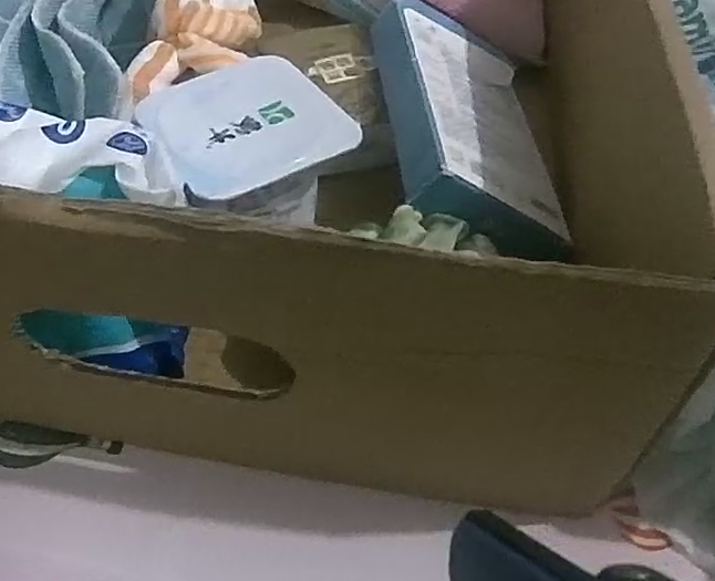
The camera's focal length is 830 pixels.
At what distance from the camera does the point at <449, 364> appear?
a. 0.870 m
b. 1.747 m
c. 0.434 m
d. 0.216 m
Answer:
d.
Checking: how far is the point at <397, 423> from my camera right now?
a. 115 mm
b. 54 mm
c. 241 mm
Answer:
c.
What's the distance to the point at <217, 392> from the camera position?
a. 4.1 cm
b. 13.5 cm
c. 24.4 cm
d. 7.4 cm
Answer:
c.
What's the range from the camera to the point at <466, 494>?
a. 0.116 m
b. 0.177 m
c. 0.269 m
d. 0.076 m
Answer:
c.
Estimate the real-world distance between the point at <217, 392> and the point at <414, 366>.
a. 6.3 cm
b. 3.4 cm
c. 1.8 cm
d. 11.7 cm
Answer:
a.
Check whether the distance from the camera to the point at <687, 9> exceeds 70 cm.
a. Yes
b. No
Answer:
b.
